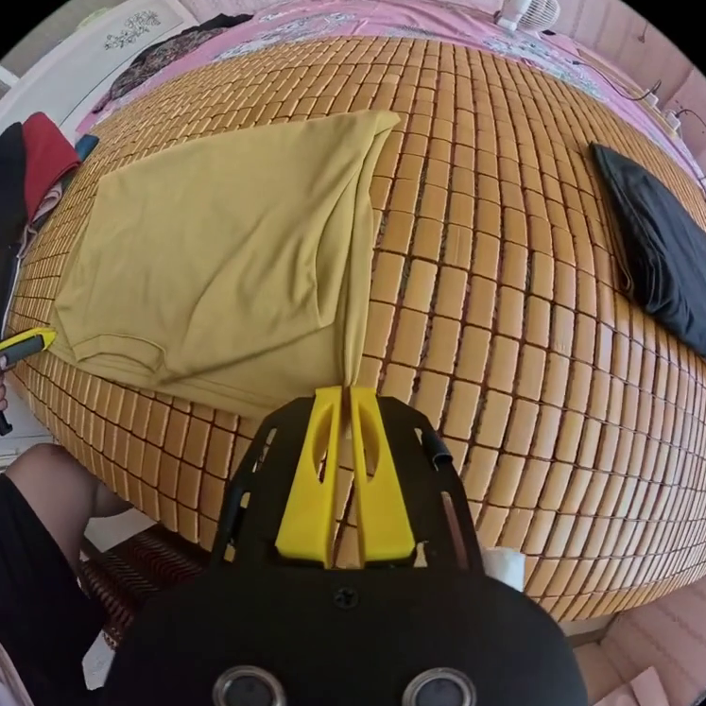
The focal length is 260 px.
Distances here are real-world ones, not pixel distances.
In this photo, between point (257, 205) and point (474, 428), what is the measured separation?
0.25 metres

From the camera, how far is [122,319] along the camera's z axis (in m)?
0.20

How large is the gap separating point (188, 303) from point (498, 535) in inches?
11.65

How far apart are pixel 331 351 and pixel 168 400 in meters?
0.14

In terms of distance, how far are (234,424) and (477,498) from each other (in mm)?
177

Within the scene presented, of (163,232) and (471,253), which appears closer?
(471,253)

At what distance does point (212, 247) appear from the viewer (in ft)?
0.67

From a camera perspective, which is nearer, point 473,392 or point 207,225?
point 473,392

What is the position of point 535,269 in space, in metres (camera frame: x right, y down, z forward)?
(0.137, -0.067, 0.170)

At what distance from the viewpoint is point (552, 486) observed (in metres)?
0.14

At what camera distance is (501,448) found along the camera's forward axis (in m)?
0.15

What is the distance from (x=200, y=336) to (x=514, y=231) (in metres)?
0.26

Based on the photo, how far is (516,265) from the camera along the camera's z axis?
0.17 m

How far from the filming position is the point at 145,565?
0.842ft

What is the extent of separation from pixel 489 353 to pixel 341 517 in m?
0.15

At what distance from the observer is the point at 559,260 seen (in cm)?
16.9

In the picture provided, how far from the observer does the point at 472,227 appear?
0.594 feet

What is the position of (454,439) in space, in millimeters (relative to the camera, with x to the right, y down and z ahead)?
(66, 54, 157)

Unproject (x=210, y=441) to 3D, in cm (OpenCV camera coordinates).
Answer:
(-10.7, 6.3, 17.2)

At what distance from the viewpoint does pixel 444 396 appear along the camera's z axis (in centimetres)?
16.2

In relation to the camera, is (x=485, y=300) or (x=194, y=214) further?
(x=194, y=214)
